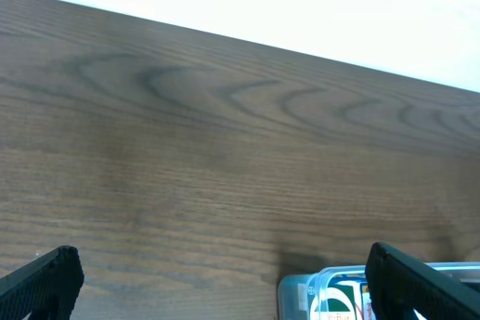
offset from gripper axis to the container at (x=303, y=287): right by 0.09 m, down by 0.19 m
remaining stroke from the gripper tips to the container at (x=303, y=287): 0.15 m
